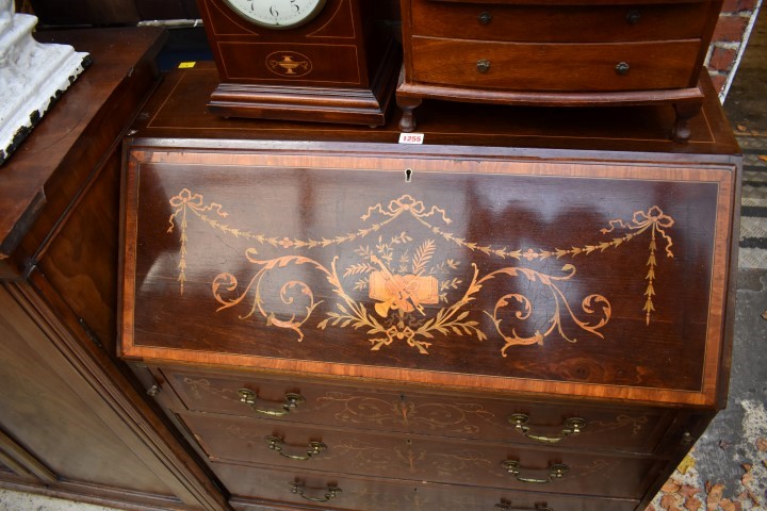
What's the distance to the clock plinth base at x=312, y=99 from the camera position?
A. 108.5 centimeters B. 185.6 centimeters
A
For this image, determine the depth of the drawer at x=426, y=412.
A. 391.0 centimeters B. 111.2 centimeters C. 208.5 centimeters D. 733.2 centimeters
B
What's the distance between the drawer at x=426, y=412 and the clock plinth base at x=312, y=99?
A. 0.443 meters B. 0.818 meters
A
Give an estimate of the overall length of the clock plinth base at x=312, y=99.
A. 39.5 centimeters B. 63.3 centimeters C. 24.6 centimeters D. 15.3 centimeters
C
